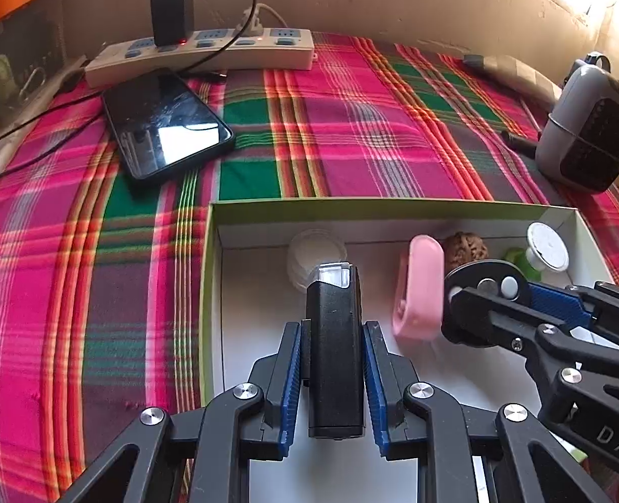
### From where this photo was taken, how far away is point [476, 46] (meters)? Number only.
0.398

### Report the depth value at point [279, 358]. Answer in meters. Number only.
0.094

### Point [278, 389] — depth (meters)? Number only.
0.079

### I'd like to know which is nearer the camera: point [177, 246] or point [424, 271].
point [424, 271]

### How far apart are point [278, 389] and point [246, 19] in real space, point to point (meters)? Number only.
0.335

### which one is more distant point [238, 228] or point [246, 19]
point [246, 19]

### How much distance lies between point [476, 46] and point [424, 271], point to point (meters)? Number only.
0.514

### Next, the distance between point [238, 228] and point [177, 246]. Answer in meters. Number only.
0.039

